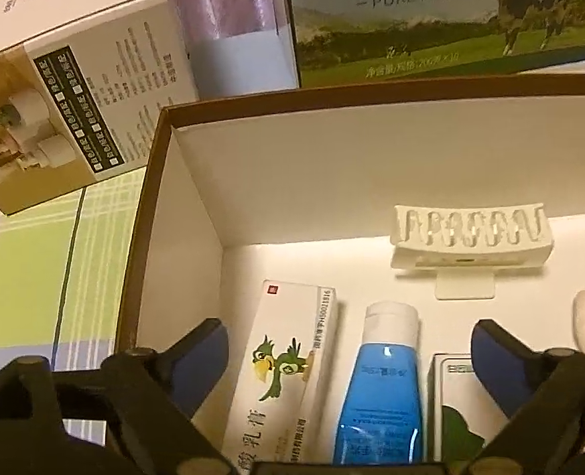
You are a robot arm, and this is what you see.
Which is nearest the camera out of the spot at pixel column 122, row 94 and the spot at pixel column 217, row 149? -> the spot at pixel column 217, row 149
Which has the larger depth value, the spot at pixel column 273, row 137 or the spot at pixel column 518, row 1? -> the spot at pixel column 518, row 1
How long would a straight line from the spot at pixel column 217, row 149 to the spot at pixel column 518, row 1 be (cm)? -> 25.0 centimetres
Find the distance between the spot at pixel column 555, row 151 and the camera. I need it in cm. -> 23.9 centimetres
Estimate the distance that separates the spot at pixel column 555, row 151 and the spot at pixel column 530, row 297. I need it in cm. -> 8.6 centimetres
